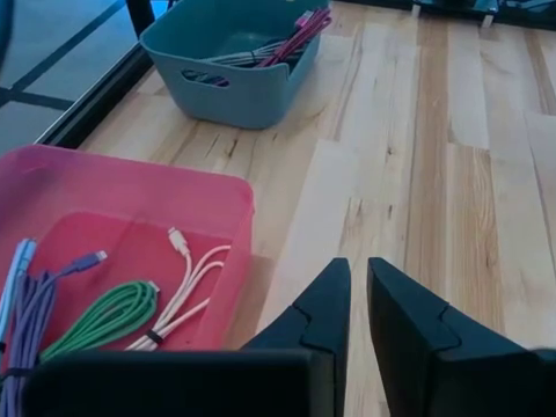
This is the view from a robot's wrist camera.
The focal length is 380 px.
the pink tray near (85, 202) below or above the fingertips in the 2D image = Above
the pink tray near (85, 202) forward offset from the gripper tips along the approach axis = 7.6 in
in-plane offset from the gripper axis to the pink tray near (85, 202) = Left by 8.2 in / down by 1.6 in
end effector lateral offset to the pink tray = Left by 8.2 in
